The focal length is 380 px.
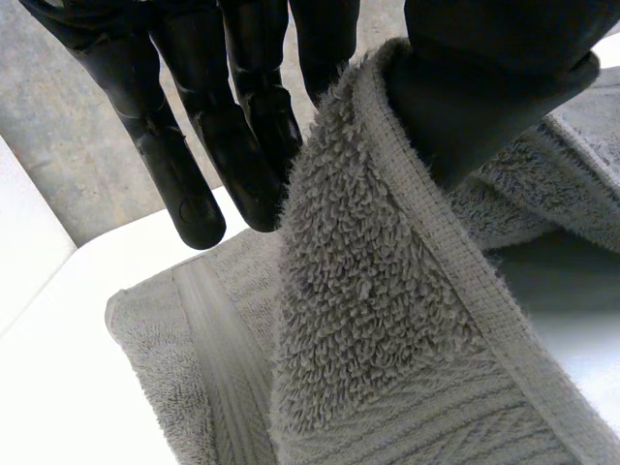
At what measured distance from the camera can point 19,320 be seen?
0.423 m

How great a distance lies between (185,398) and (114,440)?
0.184ft

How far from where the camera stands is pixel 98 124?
58.5cm

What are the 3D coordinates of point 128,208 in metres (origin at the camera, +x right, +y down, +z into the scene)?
(-0.309, -0.046, 0.640)

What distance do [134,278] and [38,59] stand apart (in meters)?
0.379

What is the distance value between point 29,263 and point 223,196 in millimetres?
272

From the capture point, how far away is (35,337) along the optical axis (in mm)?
369

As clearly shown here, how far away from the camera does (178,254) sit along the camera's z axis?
0.432 metres

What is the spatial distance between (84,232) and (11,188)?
0.434 feet

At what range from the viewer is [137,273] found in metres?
0.424

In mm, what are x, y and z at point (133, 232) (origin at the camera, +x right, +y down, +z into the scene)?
(-275, -4, 586)

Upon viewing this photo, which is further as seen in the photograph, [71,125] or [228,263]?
[71,125]

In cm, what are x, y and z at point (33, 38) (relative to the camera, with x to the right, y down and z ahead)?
(-38.9, -27.7, 52.9)

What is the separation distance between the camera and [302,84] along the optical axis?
63.2 cm

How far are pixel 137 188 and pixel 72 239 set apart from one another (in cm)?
13.4

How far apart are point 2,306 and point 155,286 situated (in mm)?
221

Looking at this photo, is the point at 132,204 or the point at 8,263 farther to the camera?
the point at 132,204

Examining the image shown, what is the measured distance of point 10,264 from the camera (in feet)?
1.504

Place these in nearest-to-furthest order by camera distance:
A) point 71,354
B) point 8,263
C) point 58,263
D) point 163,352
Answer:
point 163,352, point 71,354, point 8,263, point 58,263

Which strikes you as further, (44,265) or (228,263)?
(44,265)

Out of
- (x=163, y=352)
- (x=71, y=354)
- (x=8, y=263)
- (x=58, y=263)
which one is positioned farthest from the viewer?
(x=58, y=263)

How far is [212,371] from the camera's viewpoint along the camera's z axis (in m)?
0.216

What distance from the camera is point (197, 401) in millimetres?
199
